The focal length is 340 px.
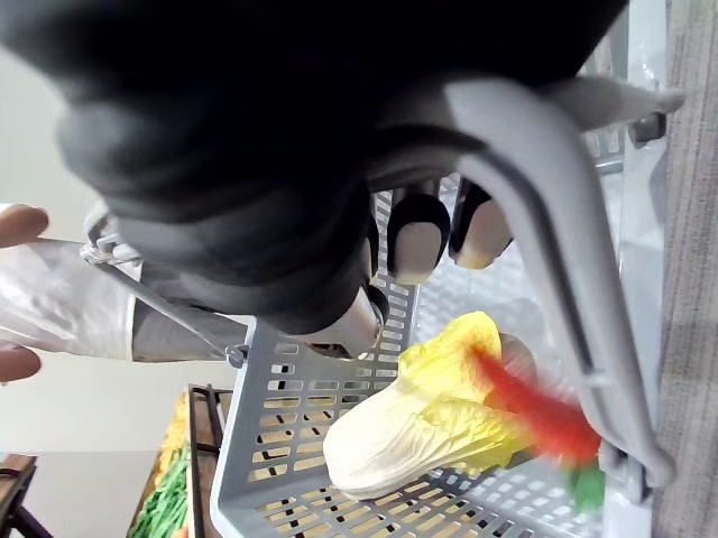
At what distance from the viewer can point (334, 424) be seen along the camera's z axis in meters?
0.30

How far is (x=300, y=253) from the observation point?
0.07m

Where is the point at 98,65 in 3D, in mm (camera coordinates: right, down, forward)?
(-29, -25, 39)

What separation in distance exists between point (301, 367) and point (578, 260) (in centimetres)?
28.7

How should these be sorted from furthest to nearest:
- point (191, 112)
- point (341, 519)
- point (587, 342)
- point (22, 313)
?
point (22, 313) > point (341, 519) > point (587, 342) > point (191, 112)

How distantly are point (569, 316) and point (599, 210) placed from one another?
23 mm

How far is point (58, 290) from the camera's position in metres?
0.90

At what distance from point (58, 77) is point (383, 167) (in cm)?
4.8

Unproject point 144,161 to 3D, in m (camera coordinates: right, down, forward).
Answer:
(-0.028, -0.017, 0.046)

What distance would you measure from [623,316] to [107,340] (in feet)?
3.93

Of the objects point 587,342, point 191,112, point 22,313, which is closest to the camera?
point 191,112

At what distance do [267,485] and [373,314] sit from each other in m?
0.27

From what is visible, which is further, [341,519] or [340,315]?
[341,519]

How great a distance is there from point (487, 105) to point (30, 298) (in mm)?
1188

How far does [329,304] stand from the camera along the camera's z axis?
0.08m

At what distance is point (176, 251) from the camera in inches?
2.38

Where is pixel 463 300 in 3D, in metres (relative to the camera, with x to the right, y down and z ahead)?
(0.125, 0.020, 0.371)

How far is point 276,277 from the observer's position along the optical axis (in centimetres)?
6.9

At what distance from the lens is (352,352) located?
4.14 inches

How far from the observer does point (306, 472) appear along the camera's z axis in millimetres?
311

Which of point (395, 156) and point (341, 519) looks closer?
point (395, 156)

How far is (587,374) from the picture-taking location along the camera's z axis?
77mm

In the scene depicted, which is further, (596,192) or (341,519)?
(341,519)
